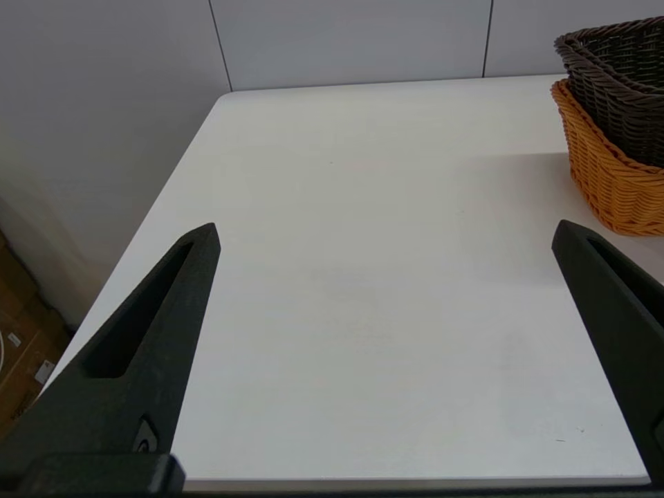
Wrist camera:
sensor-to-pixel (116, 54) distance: 27 in.
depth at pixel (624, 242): 15 in.
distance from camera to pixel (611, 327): 4 in.
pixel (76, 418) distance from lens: 3 in.
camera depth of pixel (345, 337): 13 in.
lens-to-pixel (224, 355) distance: 13 in.
